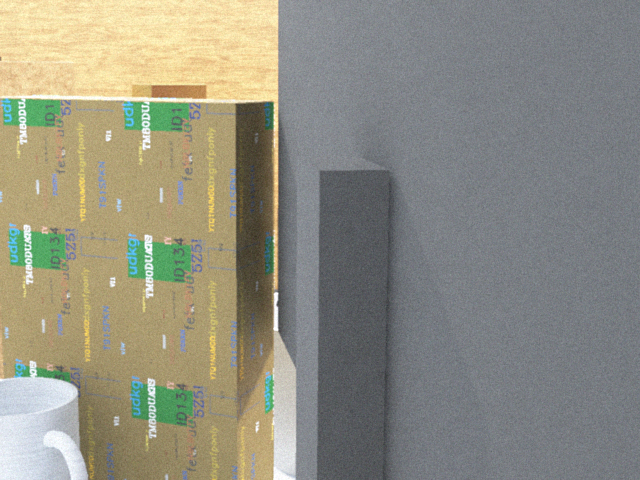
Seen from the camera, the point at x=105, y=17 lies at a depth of 437.3 cm.
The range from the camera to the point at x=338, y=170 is 34.3 cm.
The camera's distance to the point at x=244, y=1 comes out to 415.2 cm.
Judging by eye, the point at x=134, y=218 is 66.3 cm from the camera.
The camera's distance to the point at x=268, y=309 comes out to 68.9 cm.
